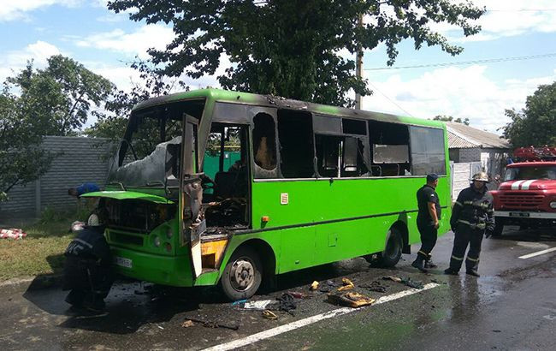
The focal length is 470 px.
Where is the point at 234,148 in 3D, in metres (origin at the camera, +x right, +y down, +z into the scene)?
(-0.64, -0.40, 7.01)

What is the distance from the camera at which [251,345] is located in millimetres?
4699

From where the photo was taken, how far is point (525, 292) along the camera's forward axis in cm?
695

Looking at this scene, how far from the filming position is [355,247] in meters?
7.71

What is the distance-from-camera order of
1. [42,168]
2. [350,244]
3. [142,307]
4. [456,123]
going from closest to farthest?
[142,307], [350,244], [42,168], [456,123]

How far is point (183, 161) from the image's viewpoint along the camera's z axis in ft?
16.3

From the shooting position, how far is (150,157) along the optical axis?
5879mm

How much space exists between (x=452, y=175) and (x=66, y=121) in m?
21.7

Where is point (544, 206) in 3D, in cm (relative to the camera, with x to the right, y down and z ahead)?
(679, 80, 1209)

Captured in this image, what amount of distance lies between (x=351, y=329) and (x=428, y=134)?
17.7 ft

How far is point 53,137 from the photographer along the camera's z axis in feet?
42.7

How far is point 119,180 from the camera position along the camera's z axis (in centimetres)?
621

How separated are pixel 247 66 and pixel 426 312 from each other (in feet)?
24.1

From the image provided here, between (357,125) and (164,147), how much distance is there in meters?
3.45

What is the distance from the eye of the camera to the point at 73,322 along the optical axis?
532 centimetres

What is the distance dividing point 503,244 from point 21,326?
10586 mm

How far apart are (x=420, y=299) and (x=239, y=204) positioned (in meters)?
2.81

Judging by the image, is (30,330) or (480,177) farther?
(480,177)

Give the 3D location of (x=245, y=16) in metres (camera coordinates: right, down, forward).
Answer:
(-0.77, -3.83, 11.46)

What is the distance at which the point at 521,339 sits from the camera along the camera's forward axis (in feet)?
16.4

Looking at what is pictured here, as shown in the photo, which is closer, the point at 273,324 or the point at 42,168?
the point at 273,324

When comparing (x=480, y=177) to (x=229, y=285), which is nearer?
(x=229, y=285)

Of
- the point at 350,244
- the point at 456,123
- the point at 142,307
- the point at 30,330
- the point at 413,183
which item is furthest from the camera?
the point at 456,123
